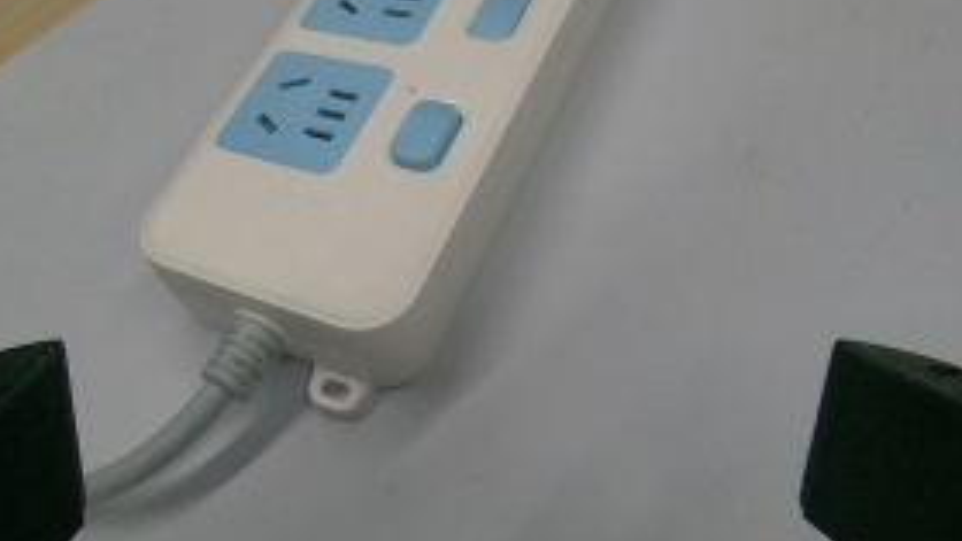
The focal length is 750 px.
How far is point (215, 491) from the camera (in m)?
0.169
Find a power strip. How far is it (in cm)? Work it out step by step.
Position in the image: (381, 167)
Endpoints: (199, 143), (470, 279)
Span in pixels = √((470 - 199)² + (279 - 143)²) = 303 px
Physical span ≈ 7.4 cm
Distance from the camera = focal length × physical span / span in pixels = 750 × 7.4 / 303 = 18.3 cm
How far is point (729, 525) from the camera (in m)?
0.144
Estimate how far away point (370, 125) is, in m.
0.173
